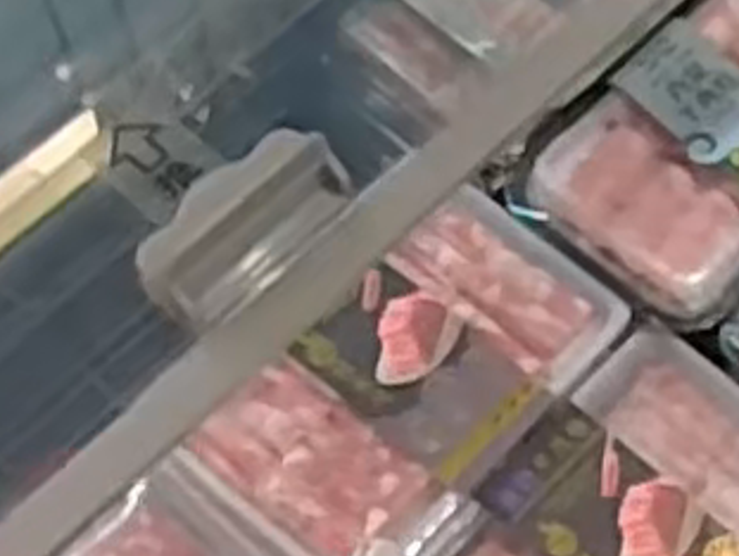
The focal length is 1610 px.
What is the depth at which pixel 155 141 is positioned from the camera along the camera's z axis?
0.642m

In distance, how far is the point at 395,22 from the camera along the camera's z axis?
39.83 inches

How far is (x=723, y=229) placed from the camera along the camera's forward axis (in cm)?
91.6

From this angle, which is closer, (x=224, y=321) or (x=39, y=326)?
(x=224, y=321)

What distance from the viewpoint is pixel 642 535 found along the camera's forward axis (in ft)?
2.774

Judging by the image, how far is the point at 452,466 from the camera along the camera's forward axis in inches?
34.03

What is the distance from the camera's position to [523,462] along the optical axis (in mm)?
881

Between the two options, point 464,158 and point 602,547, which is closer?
point 464,158

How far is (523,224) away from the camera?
944 mm

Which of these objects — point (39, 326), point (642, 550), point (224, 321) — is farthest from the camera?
point (39, 326)

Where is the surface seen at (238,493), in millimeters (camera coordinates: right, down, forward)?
(-69, 115, 866)

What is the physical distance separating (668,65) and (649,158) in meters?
0.061

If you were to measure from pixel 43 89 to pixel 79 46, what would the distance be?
31 mm

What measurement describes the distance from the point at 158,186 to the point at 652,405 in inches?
14.94

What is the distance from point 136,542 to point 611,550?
0.922ft

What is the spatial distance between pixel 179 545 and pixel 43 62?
28.2 centimetres

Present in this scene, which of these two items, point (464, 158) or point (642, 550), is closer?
point (464, 158)

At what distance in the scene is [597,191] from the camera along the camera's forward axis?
0.947m

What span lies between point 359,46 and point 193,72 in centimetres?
10.5

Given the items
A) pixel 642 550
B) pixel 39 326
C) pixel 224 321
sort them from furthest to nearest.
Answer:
pixel 39 326, pixel 642 550, pixel 224 321

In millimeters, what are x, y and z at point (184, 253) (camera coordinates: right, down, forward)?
(-66, -9, 589)

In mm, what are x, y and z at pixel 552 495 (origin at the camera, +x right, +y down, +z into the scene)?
(99, 118, 867)

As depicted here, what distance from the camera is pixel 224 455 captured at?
87.4 centimetres
